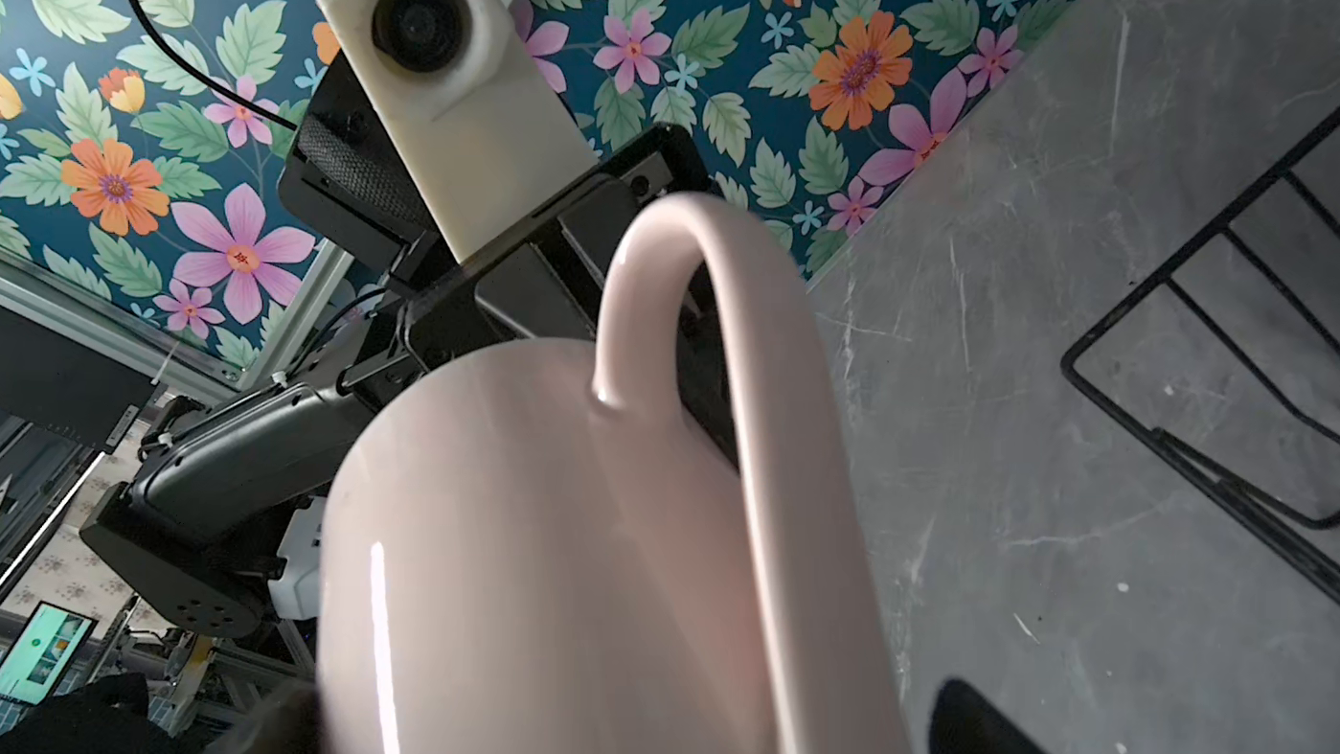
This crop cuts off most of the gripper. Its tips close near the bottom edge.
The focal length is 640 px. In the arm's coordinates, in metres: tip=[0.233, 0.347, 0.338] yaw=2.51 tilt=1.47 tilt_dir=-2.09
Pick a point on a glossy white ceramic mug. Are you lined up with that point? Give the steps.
Glossy white ceramic mug: at (686, 669)
Going straight down, the gripper lands at: (611, 711)
Offset right in the picture ~ 0.026 m
Offset up in the picture ~ -0.009 m (measured parallel to the ground, though from here the point appears above the landing spot)
Picture right, in the arm's axes = (cos(yaw), sin(yaw)) = (cos(2.51), sin(2.51)) = (-0.807, 0.590)
Picture up, in the arm's axes = (-sin(yaw), cos(yaw)) = (-0.590, -0.807)
Move = offset right * picture right + offset up * picture up = 0.026 * (-0.807, 0.590) + (-0.009) * (-0.590, -0.807) = (-0.016, 0.023) m
Target = tip + move = (0.233, 0.347) + (-0.016, 0.023) = (0.217, 0.370) m
Distance to move = sqrt((-0.016)**2 + 0.023**2) = 0.028 m
Lined up (within 0.02 m)? 0.028 >= 0.02, so no
